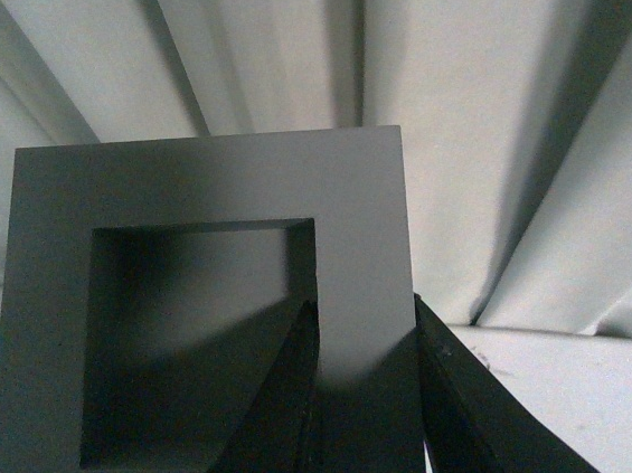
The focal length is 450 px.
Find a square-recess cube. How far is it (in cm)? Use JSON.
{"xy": [167, 259], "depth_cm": 11.1}
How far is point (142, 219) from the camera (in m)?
0.10
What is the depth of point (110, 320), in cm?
10.3
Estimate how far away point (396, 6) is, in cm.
18.0
